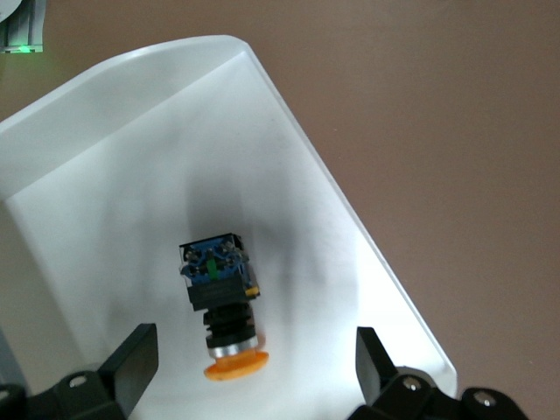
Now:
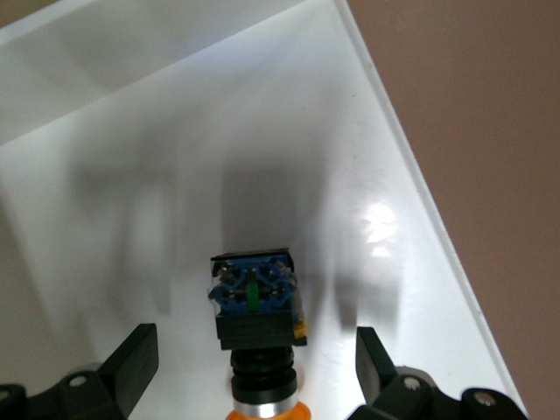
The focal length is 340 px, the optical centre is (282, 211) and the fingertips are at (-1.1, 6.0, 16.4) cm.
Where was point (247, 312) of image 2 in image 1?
[209, 281]
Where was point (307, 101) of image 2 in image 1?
[239, 128]
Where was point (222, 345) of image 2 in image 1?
[194, 307]
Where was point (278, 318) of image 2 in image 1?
[232, 282]
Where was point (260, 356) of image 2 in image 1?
[223, 311]
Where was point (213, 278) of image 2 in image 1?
[183, 260]
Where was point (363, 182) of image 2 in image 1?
[288, 180]
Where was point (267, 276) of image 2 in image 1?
[221, 253]
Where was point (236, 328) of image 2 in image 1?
[202, 293]
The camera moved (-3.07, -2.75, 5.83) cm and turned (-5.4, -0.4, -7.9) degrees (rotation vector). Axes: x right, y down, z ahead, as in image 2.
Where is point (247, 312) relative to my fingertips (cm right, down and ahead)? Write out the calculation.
Same point in image 1: (209, 281)
Lens distortion: small
Without the rotation = (209, 281) rotated by (5.4, 0.4, 7.9) degrees = (206, 238)
Shift in y = 238 - 312 = -74 px
Pixels from centre = 238 - 211 = 27 px
Depth = (focal length × move down - pixels from centre × move ahead) / shift = (340 × (-2.75) - 27 × 5.83) / (-74) = (-935 - 157.41) / (-74) = -1092.41 / (-74) = 14.8 cm
Right of the camera = (x - centre x) × depth / focal length = (247 - 282) × 14.8 / 340 = -1.5 cm
Down from the camera = (y - centre y) × depth / focal length = (312 - 211) × 14.8 / 340 = 4.4 cm
Offset = (right, down, depth) - fingertips = (-1.5, 4.4, 14.8) - (-1.1, 6.0, 16.4) = (-0.4, -1.6, -1.6) cm
Between the fingers? maybe
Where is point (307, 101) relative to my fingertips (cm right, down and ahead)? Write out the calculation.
Same point in image 1: (239, 128)
Lens distortion: small
Without the rotation = (239, 128) rotated by (5.4, 0.4, 7.9) degrees = (255, 88)
Shift in x = 255 - 307 = -52 px
Pixels from centre = 255 - 282 = -27 px
Depth = (focal length × move right - pixels from centre × move ahead) / shift = (340 × (-3.07) - (-27) × 5.83) / (-52) = (-1043.8 - (-157.41)) / (-52) = -886.39 / (-52) = 17.0 cm
Right of the camera = (x - centre x) × depth / focal length = (307 - 282) × 17.0 / 340 = 1.2 cm
Down from the camera = (y - centre y) × depth / focal length = (101 - 211) × 17.0 / 340 = -5.5 cm
Offset = (right, down, depth) - fingertips = (1.2, -5.5, 17.0) - (-1.1, 6.0, 16.4) = (2.3, -11.5, 0.6) cm
Between the fingers? no
